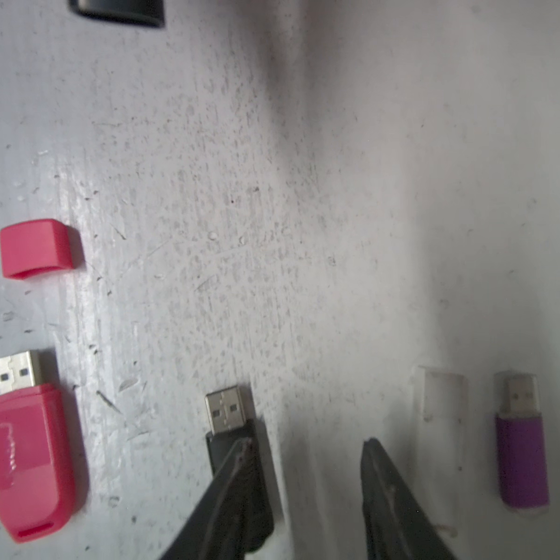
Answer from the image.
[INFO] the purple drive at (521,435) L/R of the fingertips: Right.
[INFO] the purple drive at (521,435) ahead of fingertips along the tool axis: 0.9 in.
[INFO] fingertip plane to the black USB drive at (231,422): 0.8 in.
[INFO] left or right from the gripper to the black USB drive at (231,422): Left.
